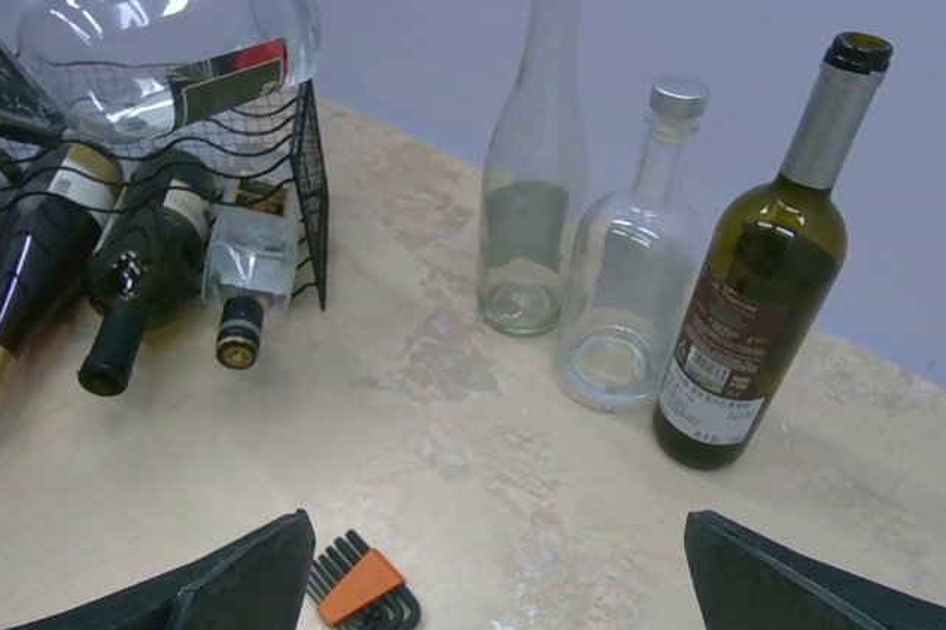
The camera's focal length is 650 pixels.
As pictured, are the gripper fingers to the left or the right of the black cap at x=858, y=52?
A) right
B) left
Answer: B)
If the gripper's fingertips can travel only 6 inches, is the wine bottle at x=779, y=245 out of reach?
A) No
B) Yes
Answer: B)
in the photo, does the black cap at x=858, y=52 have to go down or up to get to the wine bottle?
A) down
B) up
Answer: A)
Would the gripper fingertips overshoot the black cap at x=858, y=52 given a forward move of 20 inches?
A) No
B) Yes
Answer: B)
